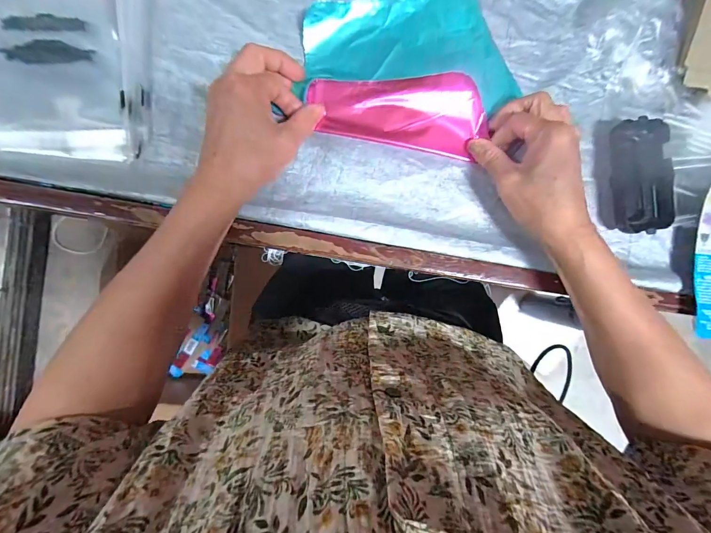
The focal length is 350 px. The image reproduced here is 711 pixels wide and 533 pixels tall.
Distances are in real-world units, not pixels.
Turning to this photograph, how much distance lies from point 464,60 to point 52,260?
46.88 inches

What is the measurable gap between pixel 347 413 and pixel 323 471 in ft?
0.129

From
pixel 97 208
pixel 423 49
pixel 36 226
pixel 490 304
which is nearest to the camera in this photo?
pixel 97 208

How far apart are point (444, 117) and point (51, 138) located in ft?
1.212

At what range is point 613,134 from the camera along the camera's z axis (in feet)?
1.165

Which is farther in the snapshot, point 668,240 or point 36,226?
point 36,226

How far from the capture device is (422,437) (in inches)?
8.34

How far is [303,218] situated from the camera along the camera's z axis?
1.087 ft

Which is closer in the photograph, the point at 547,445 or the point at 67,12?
the point at 547,445

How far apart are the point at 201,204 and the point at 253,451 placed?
181mm

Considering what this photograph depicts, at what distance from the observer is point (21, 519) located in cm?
18.4

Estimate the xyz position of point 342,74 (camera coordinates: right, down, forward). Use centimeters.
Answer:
(-1.3, -18.9, 34.1)

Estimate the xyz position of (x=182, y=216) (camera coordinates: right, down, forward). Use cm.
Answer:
(-13.5, -3.9, 27.0)

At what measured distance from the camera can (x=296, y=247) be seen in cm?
33.0

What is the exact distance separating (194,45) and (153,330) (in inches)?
10.60

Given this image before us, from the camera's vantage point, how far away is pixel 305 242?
0.330 metres

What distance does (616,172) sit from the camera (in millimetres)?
358

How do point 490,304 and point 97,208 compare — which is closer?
point 97,208

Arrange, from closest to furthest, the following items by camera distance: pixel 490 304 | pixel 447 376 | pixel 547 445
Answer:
pixel 547 445, pixel 447 376, pixel 490 304

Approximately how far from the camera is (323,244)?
332 millimetres

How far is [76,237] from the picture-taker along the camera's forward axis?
1.051 meters

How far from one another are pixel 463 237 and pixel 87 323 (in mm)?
330

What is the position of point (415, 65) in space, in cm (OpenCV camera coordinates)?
(6.1, -20.2, 34.7)
